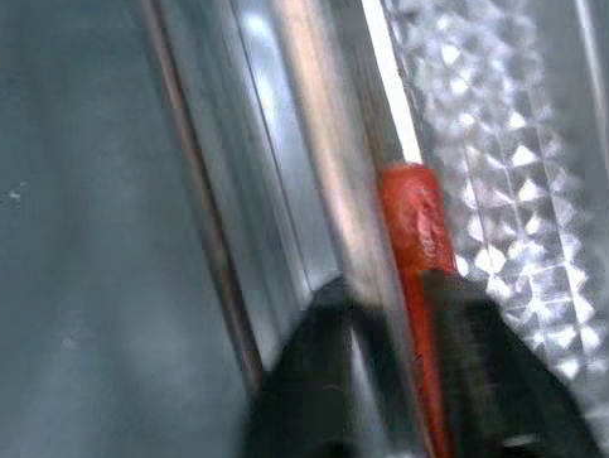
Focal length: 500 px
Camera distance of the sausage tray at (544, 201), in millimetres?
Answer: 212 mm
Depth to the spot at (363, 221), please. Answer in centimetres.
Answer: 8.8 cm
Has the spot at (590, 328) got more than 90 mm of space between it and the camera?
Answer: yes
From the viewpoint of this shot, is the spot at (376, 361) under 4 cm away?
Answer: no
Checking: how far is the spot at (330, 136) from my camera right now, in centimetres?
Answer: 8.9 cm
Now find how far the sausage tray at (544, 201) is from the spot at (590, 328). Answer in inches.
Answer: 2.3 in
